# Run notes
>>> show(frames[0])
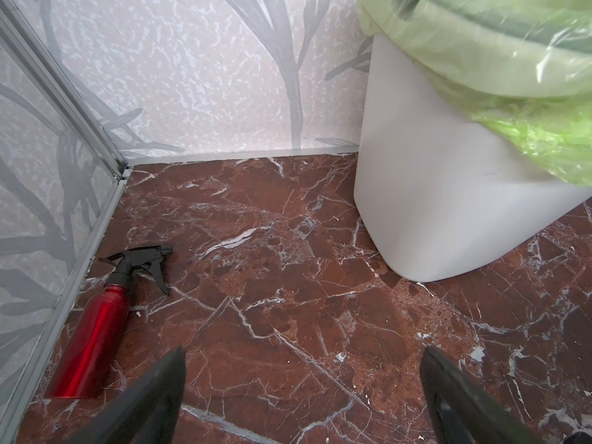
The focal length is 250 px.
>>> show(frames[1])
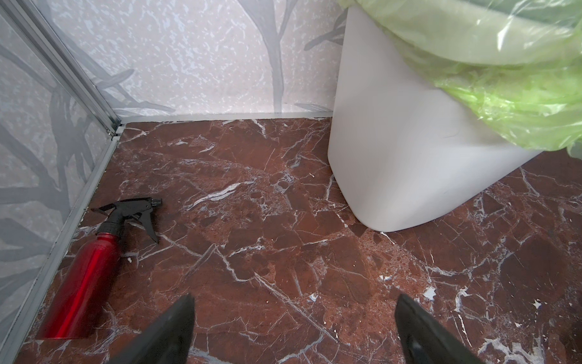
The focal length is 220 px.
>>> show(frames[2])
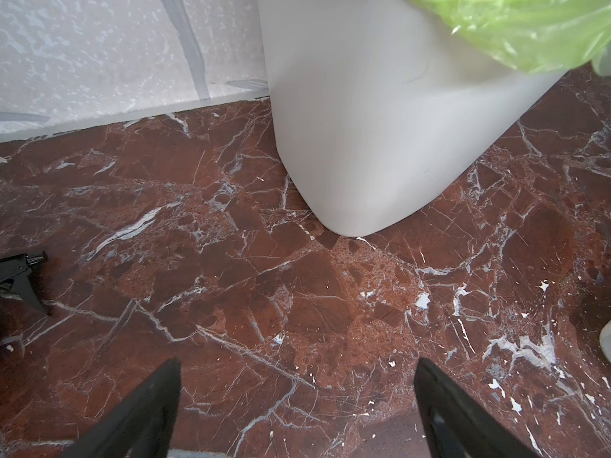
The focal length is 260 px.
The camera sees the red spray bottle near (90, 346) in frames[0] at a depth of 29.5 cm.
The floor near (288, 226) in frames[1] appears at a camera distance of 36.3 cm.
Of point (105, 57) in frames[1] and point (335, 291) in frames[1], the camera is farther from point (105, 57) in frames[1].
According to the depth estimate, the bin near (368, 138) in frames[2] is 17.0 cm from the camera.
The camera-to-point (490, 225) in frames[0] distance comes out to 21.9 cm.
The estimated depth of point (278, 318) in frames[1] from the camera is 29.2 cm.
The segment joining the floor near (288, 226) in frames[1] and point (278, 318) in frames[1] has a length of 12.6 cm.
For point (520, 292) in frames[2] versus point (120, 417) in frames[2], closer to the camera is point (120, 417) in frames[2].
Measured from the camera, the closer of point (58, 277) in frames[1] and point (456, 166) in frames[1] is point (456, 166) in frames[1].
